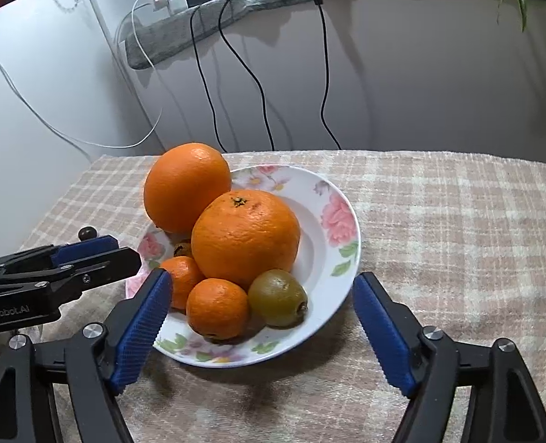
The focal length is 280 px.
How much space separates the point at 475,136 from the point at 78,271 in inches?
21.47

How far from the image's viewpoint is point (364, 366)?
0.149 meters

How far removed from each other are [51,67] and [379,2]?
0.576 meters

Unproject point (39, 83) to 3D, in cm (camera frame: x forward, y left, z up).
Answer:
(33.9, 42.7, 24.4)

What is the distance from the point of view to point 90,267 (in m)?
0.141

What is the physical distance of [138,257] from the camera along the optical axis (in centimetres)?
16.5

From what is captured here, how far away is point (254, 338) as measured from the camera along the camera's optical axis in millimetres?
157

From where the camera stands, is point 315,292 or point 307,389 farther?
point 315,292

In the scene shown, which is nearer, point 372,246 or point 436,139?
point 372,246

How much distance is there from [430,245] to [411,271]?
1.14 inches

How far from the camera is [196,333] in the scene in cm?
17.1

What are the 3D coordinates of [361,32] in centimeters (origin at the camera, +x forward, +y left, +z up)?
(33.1, -13.4, 27.1)

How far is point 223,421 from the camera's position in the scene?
0.460 feet

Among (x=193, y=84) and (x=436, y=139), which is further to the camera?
(x=193, y=84)

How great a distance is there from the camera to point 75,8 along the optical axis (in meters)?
0.347

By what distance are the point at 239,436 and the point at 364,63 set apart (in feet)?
1.525

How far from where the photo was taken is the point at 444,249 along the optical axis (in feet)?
0.608

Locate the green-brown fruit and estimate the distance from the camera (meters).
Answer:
(278, 298), 0.149 meters
